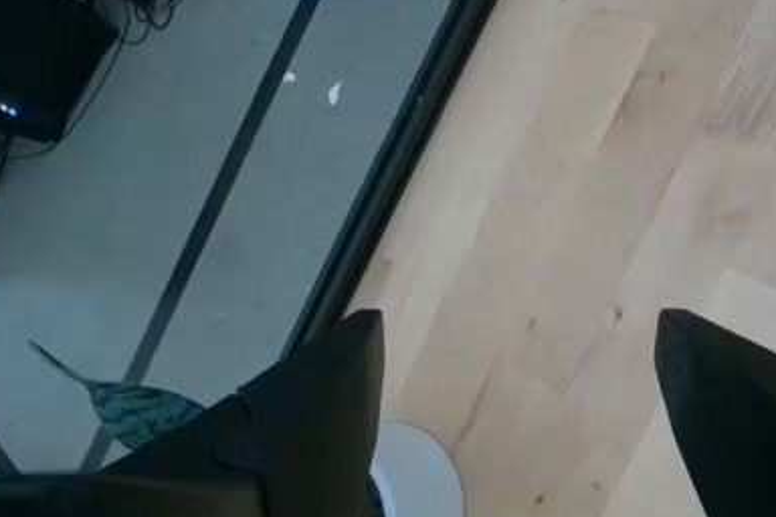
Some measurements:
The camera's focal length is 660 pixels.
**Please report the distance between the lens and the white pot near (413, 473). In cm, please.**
35.4 centimeters

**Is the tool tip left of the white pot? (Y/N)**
N

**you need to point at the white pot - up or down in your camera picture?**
down

